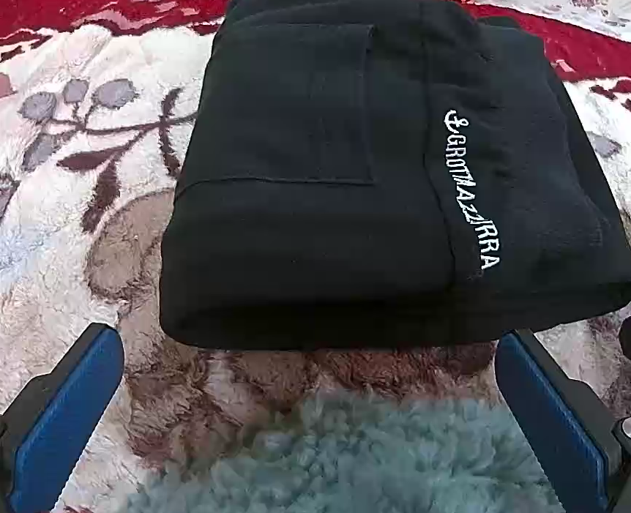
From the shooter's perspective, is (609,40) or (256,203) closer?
(256,203)

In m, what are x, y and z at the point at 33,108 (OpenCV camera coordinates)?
(-0.162, -0.081, 0.211)

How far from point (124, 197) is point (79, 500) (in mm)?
134

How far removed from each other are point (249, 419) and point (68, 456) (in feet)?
0.274

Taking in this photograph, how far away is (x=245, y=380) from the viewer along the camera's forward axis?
0.161m

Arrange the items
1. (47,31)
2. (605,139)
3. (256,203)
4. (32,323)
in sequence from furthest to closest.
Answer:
(47,31)
(605,139)
(32,323)
(256,203)

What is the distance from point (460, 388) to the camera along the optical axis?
0.163 meters

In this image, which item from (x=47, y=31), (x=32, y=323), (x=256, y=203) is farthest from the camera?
(x=47, y=31)

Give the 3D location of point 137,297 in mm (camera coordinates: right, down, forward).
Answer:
(-71, 18, 171)

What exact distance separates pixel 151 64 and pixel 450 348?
22.3 cm

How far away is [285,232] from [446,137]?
0.233 feet

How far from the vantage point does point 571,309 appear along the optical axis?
16.4 cm

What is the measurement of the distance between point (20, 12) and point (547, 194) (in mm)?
465

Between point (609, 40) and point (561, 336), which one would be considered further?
point (609, 40)

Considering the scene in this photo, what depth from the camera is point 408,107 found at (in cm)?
16.1

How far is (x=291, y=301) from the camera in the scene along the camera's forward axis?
0.435ft

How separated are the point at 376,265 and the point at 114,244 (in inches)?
4.49

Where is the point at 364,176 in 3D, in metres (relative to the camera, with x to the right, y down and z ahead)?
(0.016, -0.027, 0.149)

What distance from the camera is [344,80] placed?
0.164 metres

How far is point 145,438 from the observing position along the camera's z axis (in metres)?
0.154

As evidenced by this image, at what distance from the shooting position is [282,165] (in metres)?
0.149

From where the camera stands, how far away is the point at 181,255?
0.136m
